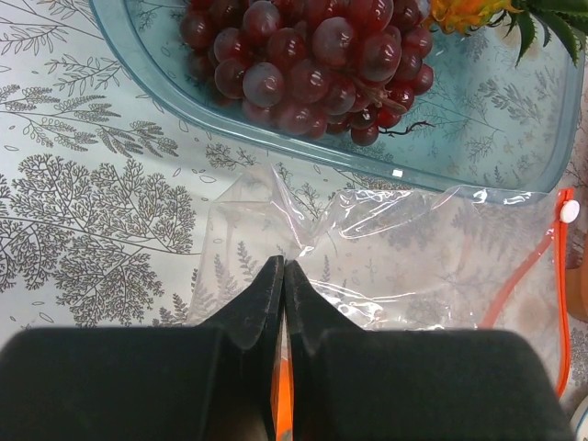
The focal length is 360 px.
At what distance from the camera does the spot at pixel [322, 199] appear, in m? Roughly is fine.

~0.29 m

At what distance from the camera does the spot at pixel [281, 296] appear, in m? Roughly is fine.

~0.11 m

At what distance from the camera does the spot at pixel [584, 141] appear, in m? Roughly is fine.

~0.44 m

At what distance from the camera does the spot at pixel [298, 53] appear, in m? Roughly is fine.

~0.18 m

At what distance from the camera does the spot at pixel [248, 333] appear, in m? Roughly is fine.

~0.07 m

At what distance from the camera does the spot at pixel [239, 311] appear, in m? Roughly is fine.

~0.09 m

